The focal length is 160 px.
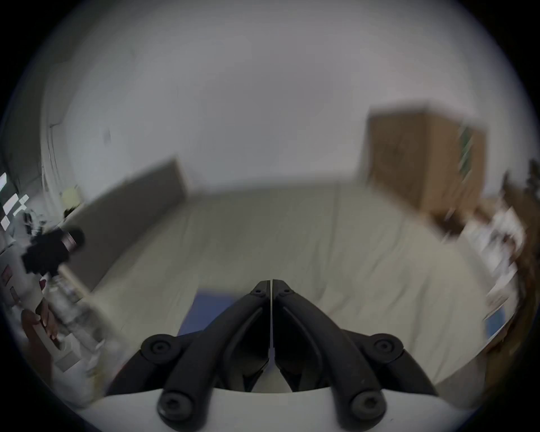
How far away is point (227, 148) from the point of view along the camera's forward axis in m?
1.096

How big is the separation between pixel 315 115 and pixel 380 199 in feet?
2.184

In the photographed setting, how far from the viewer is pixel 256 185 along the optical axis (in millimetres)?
1045

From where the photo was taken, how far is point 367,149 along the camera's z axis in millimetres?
914

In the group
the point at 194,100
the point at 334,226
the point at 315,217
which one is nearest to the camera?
the point at 334,226

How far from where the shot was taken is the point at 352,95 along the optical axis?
0.745m

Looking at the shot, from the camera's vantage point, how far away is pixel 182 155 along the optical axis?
1178 mm

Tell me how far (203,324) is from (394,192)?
3.111 feet

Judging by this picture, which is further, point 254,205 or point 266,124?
point 266,124

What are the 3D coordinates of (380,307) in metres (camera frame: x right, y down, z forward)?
(0.244, 0.200, 0.258)

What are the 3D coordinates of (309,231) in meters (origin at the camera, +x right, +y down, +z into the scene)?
(0.136, 0.050, 0.533)

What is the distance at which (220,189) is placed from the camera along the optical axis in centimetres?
113.5

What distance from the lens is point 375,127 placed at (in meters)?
0.802

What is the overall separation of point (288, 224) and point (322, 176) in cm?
56.3

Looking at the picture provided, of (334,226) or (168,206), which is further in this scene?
(168,206)

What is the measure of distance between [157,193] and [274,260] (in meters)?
0.974

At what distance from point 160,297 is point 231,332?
1.672 ft

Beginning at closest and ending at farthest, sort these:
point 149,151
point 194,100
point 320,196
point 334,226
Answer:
1. point 334,226
2. point 320,196
3. point 194,100
4. point 149,151

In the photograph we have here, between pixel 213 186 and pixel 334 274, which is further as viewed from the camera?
pixel 213 186

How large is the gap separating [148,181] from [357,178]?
1348mm

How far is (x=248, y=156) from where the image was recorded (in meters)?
1.107

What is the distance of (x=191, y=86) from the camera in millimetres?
855

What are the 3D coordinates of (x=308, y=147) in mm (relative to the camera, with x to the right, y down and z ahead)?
(264, -465, 998)
